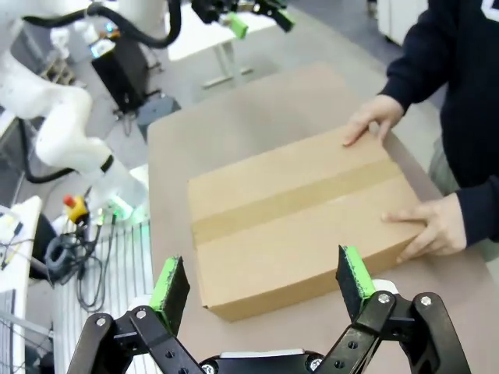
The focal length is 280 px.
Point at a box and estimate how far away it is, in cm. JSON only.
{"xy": [273, 213], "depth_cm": 42.3}
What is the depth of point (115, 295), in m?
0.677
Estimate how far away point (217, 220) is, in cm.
44.0
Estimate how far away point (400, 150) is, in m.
0.551
